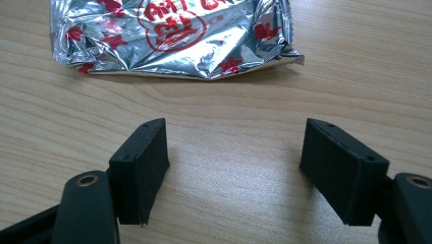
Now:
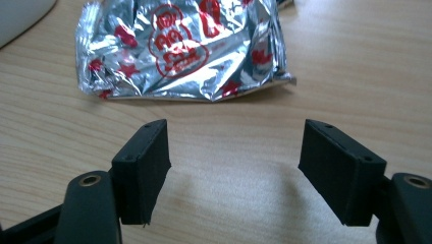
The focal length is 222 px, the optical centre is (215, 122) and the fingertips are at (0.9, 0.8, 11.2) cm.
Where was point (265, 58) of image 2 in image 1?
[270, 32]
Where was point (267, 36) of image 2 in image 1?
[273, 7]
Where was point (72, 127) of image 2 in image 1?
[46, 105]
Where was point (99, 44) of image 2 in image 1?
[79, 10]
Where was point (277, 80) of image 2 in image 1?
[284, 57]
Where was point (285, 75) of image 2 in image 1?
[292, 52]
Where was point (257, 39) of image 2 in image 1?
[261, 11]
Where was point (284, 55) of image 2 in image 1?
[291, 31]
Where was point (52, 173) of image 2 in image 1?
[20, 157]
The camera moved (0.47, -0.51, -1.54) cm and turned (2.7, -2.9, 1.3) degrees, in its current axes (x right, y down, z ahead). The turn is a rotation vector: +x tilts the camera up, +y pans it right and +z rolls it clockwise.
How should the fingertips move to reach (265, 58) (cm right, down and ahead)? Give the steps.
Same point in image 1: (270, 32)
Lens distortion: small
Corrected for the turn = (270, 32) rotated by (-2.7, 2.9, -1.3) degrees = (279, 42)
Shift in y = 42 - 58 = -16 px
Pixels from centre = 42 - 122 = -80 px
Depth = (focal length × move down - pixels from centre × move ahead) / shift = (222 × (-0.51) - (-80) × (-1.54)) / (-16) = (-113.22 - 123.2) / (-16) = -236.42 / (-16) = 14.8 cm
Right of the camera = (x - centre x) × depth / focal length = (265 - 215) × 14.8 / 222 = 3.3 cm
Down from the camera = (y - centre y) × depth / focal length = (58 - 122) × 14.8 / 222 = -4.3 cm
From the fingertips = (right, down, depth) - fingertips = (3.3, -4.3, 14.8) - (0.9, 0.8, 11.2) = (2.4, -5.1, 3.6) cm
Would the fingertips close on that exact spot? no
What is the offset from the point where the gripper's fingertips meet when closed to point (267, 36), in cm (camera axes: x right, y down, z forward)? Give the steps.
Same point in image 1: (273, 7)
Lens distortion: small
Corrected for the turn = (273, 7) rotated by (-2.7, 2.9, -1.3) degrees = (281, 17)
Shift in y = 17 - 36 = -19 px
Pixels from centre = 17 - 122 = -105 px
Depth = (focal length × move down - pixels from centre × move ahead) / shift = (222 × (-0.51) - (-105) × (-1.54)) / (-19) = (-113.22 - 161.7) / (-19) = -274.92 / (-19) = 14.5 cm
Right of the camera = (x - centre x) × depth / focal length = (267 - 215) × 14.5 / 222 = 3.4 cm
Down from the camera = (y - centre y) × depth / focal length = (36 - 122) × 14.5 / 222 = -5.6 cm
From the fingertips = (right, down, depth) - fingertips = (3.4, -5.6, 14.5) - (0.9, 0.8, 11.2) = (2.5, -6.4, 3.3) cm
Would the fingertips close on that exact spot? no
